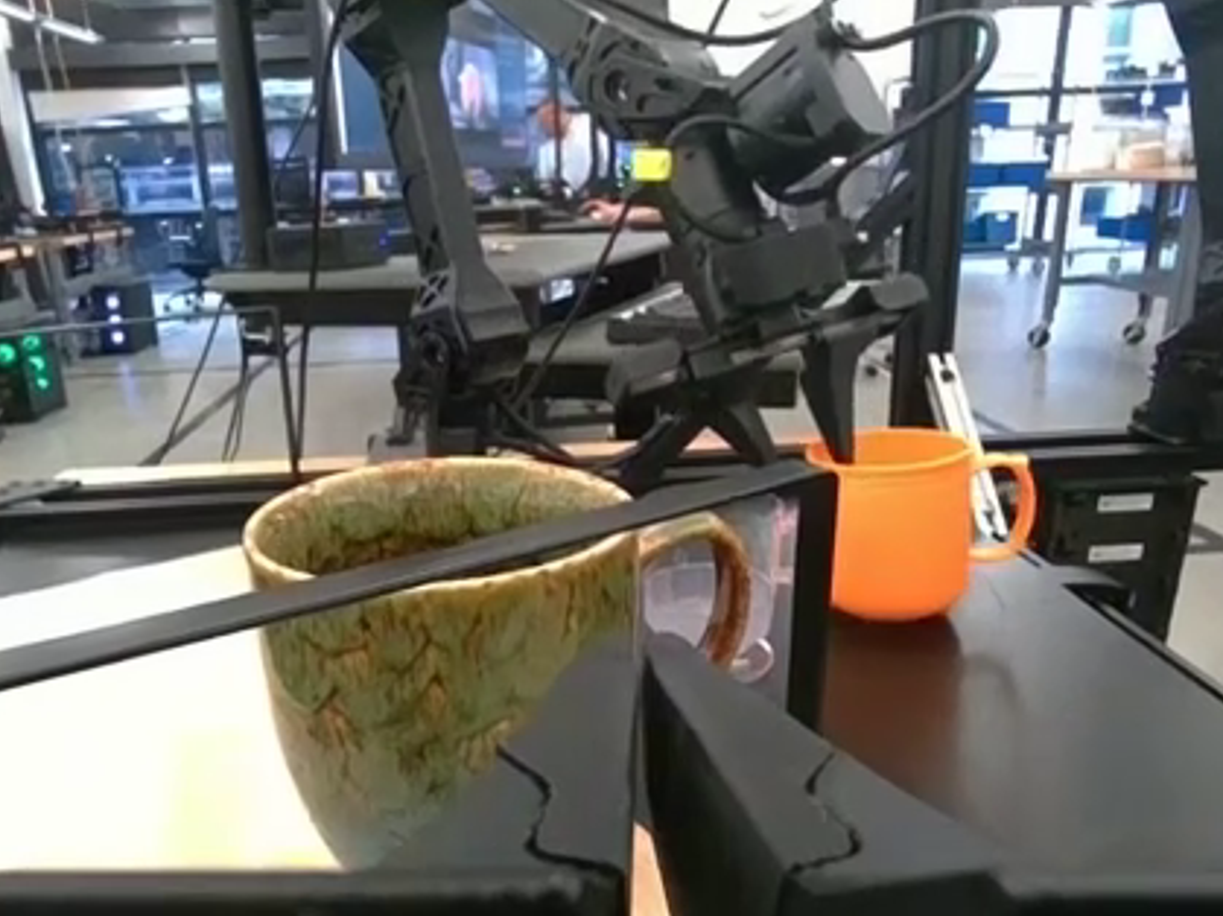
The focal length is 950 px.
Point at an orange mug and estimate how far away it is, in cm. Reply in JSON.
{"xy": [903, 517], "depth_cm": 47.5}
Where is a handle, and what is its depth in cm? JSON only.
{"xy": [728, 619], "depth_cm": 28.4}
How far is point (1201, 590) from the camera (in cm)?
246.9
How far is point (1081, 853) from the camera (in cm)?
34.3
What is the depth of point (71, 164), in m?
4.765
